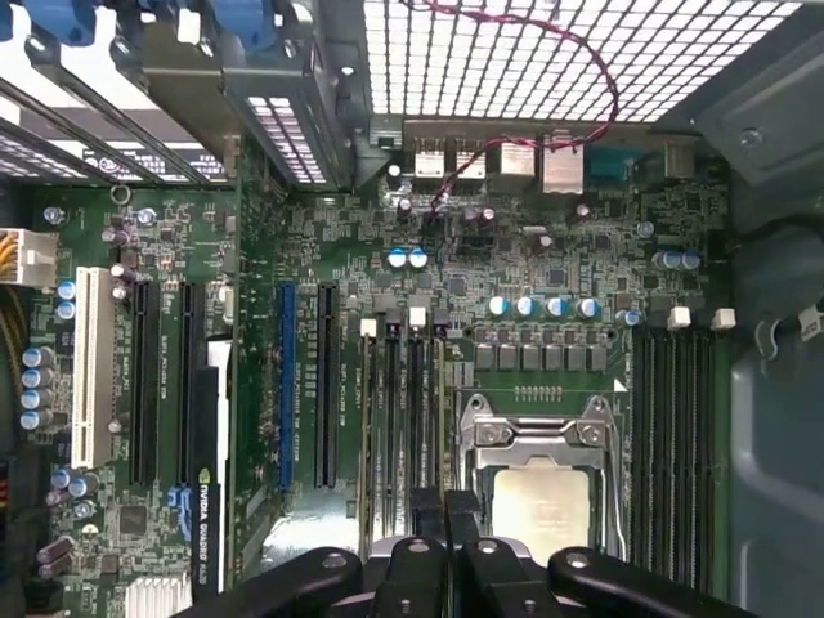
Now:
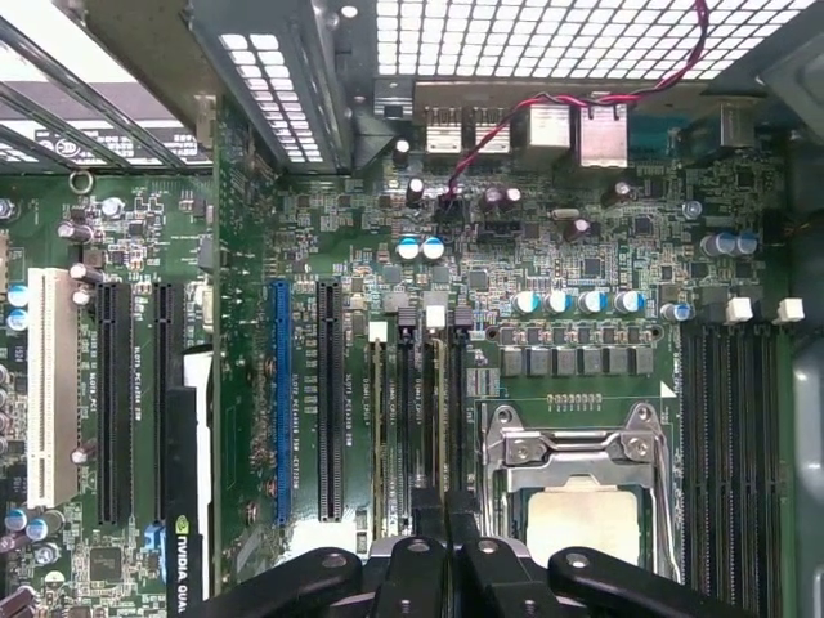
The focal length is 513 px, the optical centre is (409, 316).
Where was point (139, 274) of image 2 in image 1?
[168, 274]
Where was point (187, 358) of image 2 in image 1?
[210, 344]
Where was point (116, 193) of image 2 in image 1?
[150, 204]
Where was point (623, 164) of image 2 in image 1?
[580, 191]
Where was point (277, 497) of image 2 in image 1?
[280, 466]
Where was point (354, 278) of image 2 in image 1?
[350, 282]
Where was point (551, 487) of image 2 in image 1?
[515, 465]
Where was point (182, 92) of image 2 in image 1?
[214, 133]
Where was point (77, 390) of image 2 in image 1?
[113, 371]
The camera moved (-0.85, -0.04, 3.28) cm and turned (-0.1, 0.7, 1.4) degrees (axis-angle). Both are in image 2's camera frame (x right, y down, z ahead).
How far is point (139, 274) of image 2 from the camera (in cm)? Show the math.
In image 1: (168, 274)
Lens distortion: small
Corrected for the turn = (168, 274) rotated by (0.1, -0.7, -1.4) degrees = (159, 279)
Parallax in x = 159 - 139 = 20 px
Pixels from centre = 159 - 409 = -250 px
Depth = (focal length * move right - pixels from centre * move ahead) / parallax = (513 * (-0.85) - (-250) * 3.28) / 20 = (-436.05 - (-820)) / 20 = 383.95 / 20 = 19.2 cm
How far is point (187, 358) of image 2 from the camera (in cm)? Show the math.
In image 1: (210, 344)
Lens distortion: small
Corrected for the turn = (210, 344) rotated by (0.1, -0.7, -1.4) degrees = (204, 348)
Parallax in x = 204 - 187 = 17 px
Pixels from centre = 204 - 409 = -205 px
Depth = (focal length * move right - pixels from centre * move ahead) / parallax = (513 * (-0.85) - (-205) * 3.28) / 17 = (-436.05 - (-672.4)) / 17 = 236.35 / 17 = 13.9 cm
